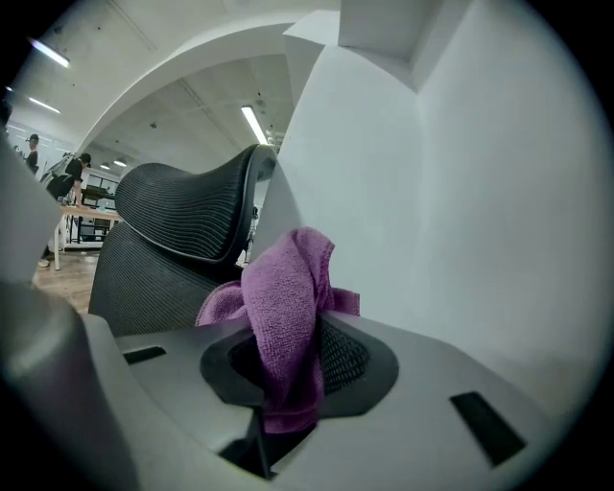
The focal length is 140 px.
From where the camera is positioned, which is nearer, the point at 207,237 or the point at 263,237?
the point at 207,237

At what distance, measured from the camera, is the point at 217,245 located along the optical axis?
0.12m

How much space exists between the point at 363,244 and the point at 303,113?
0.21 metres

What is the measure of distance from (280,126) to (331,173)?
11.255ft

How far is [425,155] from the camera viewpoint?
146mm

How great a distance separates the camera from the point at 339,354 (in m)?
0.07

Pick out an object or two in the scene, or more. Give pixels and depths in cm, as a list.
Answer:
- purple cloth [283, 315]: 7.7 cm

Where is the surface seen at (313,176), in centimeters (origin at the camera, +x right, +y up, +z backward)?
(1.2, 8.0, -17.3)

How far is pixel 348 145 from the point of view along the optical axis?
166 mm

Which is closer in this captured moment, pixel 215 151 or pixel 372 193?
pixel 372 193

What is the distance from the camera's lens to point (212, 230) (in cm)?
12.5

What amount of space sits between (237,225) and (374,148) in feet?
0.63

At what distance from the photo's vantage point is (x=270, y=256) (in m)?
0.10

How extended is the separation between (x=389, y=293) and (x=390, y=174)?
0.15 meters

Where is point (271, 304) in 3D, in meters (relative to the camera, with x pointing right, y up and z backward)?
(-0.018, -0.037, -0.079)

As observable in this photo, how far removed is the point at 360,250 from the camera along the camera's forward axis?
0.516ft

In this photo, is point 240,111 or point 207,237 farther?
point 240,111

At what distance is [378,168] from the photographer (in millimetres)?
161
